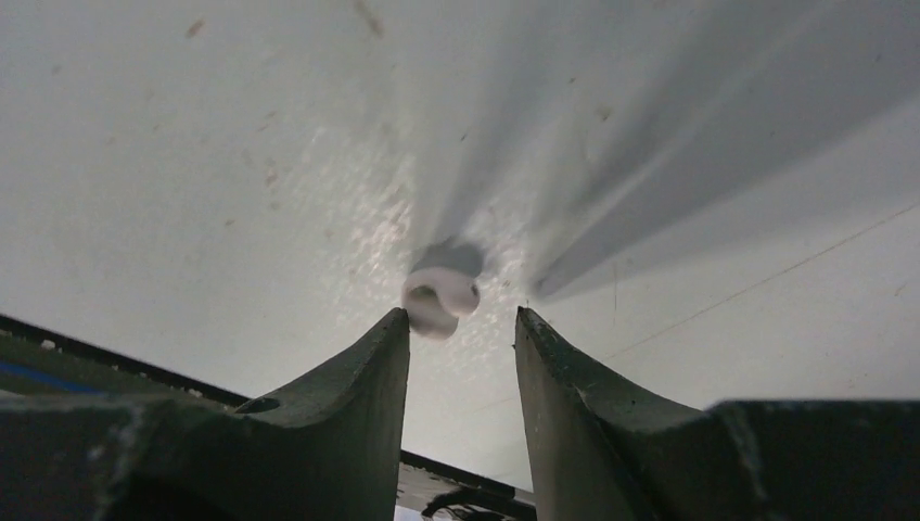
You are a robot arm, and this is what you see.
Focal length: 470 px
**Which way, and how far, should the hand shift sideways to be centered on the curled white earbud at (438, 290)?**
left: 0.3 inches

